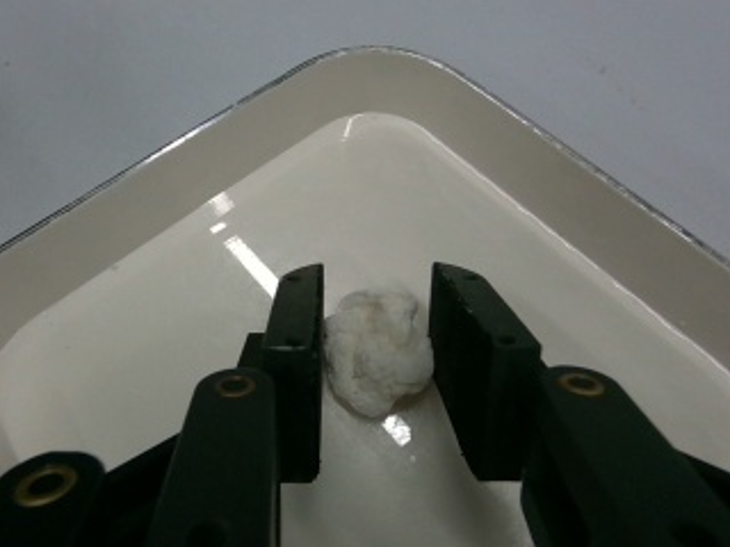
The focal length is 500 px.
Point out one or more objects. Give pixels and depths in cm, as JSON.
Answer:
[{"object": "tray", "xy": [85, 229], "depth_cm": 11.3}]

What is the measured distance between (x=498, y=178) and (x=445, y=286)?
0.057 m

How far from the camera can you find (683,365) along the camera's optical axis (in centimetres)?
11.3

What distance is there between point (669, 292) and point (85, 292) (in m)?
0.137

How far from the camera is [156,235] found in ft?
0.411

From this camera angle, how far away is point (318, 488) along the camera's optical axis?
0.325 feet

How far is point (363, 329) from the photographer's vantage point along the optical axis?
0.090m

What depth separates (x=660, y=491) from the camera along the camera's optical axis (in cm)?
5.1

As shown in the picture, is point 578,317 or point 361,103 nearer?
point 578,317

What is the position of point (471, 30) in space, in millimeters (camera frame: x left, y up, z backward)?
(-35, 82, -168)

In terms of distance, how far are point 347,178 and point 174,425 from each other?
0.249 feet

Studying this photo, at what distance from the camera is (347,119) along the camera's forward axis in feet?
0.476

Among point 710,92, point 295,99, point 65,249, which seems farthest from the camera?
point 710,92

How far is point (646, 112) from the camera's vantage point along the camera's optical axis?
152 mm

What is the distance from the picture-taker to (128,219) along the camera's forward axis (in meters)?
0.119

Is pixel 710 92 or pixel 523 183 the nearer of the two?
pixel 523 183

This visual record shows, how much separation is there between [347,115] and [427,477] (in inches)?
3.92

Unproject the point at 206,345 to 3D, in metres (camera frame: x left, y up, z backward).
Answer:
(0.037, -0.017, -0.113)
